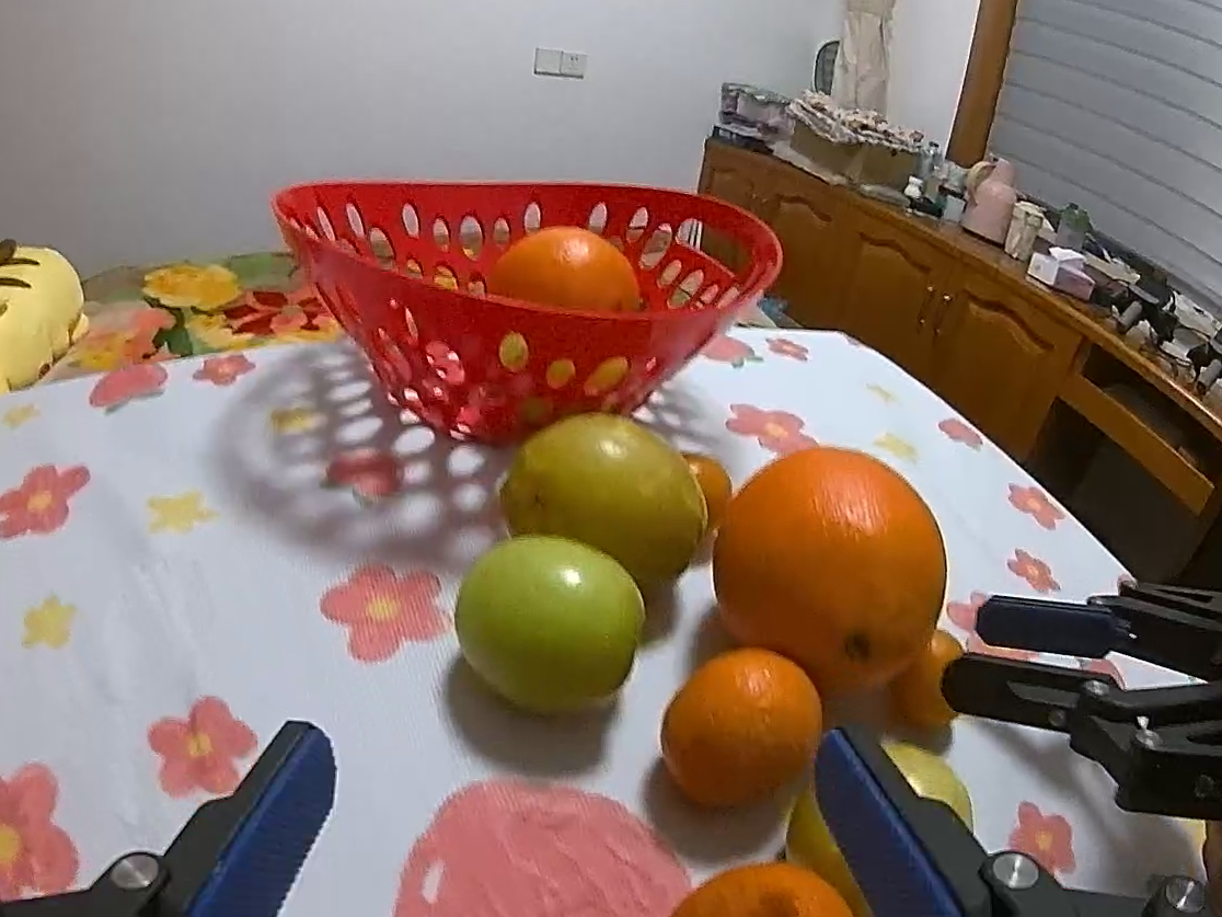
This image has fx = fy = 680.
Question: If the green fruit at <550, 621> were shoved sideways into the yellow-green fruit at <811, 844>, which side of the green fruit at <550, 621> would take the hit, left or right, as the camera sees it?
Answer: Right.

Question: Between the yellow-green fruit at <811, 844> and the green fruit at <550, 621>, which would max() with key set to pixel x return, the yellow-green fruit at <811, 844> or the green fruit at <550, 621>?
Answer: The yellow-green fruit.

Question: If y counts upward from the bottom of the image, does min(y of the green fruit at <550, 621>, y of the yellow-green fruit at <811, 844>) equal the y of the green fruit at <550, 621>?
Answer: No.

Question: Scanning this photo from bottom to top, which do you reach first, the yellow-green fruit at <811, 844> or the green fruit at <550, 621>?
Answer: The yellow-green fruit.

